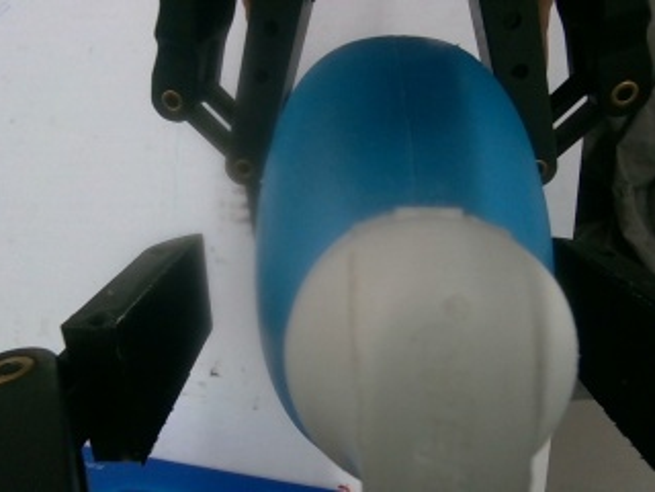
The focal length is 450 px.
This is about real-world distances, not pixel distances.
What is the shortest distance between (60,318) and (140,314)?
13.43 inches

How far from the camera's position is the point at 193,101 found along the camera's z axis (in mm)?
87

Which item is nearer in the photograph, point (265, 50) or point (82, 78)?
point (265, 50)

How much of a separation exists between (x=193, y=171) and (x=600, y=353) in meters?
0.316

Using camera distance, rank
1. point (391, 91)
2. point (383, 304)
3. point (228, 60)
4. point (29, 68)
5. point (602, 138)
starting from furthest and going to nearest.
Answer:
1. point (602, 138)
2. point (29, 68)
3. point (228, 60)
4. point (391, 91)
5. point (383, 304)

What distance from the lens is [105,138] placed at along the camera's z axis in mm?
361

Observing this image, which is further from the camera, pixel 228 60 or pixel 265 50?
pixel 228 60

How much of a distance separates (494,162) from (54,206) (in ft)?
1.307

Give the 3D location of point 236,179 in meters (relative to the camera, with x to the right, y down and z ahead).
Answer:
(-0.019, -0.014, 0.095)

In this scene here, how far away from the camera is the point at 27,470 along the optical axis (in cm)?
5.9

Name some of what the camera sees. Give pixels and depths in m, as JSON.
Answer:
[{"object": "cap", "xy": [426, 347], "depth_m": 0.043}]

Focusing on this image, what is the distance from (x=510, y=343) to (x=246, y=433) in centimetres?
34.8

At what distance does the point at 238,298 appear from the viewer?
350 mm

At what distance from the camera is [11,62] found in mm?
371

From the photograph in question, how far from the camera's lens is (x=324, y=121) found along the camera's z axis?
0.075m

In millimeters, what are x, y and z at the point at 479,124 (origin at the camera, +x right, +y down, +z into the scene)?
(22, -18, 64)

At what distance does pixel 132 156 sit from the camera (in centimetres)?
35.9

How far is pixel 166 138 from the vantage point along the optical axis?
354mm
